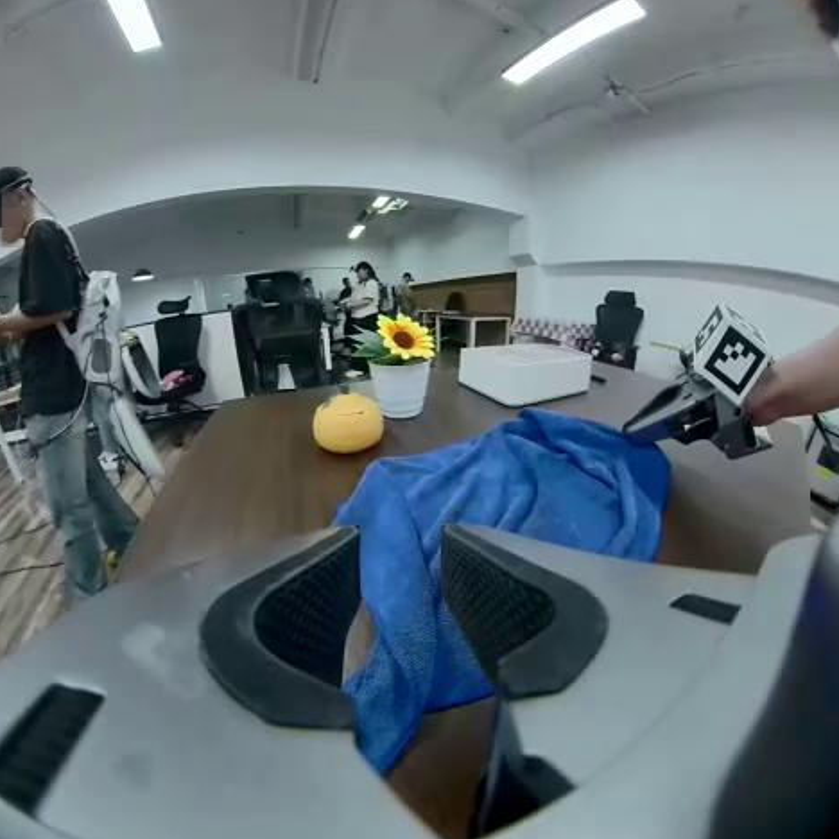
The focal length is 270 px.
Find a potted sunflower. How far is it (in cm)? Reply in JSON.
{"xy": [400, 354], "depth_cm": 39.0}
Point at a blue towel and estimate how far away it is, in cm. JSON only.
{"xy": [563, 481], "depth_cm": 25.6}
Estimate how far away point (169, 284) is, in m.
3.43
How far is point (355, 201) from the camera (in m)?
4.48
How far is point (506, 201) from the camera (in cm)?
275.4
